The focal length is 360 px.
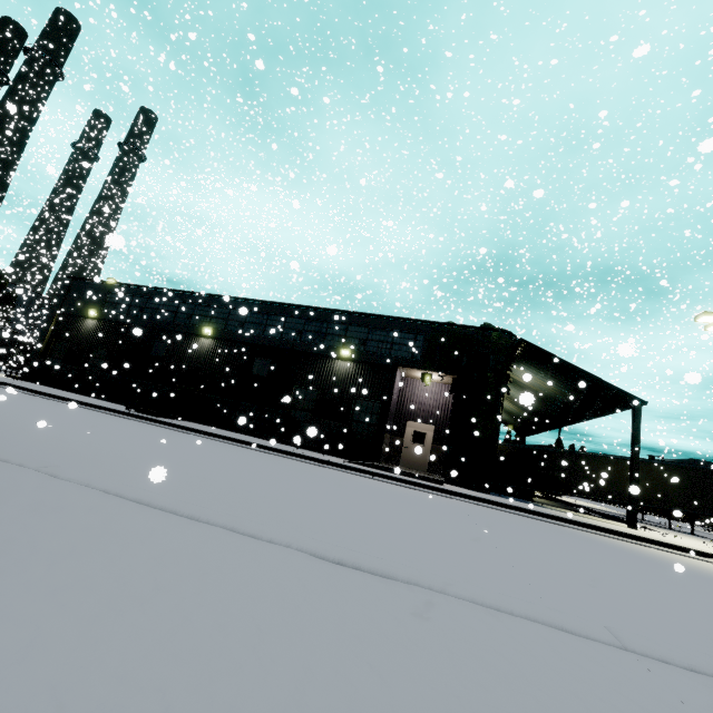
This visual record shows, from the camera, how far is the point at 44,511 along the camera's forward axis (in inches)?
104

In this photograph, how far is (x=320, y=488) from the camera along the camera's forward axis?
28.3ft

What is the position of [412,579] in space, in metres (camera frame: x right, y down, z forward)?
(0.46, 1.81, 2.88)

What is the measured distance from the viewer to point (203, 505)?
15.8 feet

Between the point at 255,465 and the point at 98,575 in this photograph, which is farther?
the point at 255,465

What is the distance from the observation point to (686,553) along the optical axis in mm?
11961

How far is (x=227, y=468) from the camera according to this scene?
852 centimetres

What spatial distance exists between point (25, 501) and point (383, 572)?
2.87 m

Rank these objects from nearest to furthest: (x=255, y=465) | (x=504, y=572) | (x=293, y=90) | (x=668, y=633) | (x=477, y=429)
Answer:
(x=668, y=633) → (x=504, y=572) → (x=293, y=90) → (x=255, y=465) → (x=477, y=429)

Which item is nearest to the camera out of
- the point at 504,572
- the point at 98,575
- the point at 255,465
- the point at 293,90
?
the point at 98,575

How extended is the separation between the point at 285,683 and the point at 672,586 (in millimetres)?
8332

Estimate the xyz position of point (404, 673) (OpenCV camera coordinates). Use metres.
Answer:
(0.23, 1.50, 1.69)

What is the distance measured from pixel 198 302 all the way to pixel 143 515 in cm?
2197

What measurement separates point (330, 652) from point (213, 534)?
166 centimetres

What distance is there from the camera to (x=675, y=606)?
16.7ft

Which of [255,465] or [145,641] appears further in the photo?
[255,465]

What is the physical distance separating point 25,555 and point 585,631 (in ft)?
12.3

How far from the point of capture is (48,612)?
5.14ft

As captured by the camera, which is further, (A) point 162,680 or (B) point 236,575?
(B) point 236,575

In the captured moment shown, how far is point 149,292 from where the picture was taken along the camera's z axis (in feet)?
78.8

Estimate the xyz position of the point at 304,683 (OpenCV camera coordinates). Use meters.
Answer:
(-0.22, 1.36, 1.49)

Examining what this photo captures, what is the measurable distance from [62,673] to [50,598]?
1.88 ft

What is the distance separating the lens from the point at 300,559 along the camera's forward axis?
9.31ft
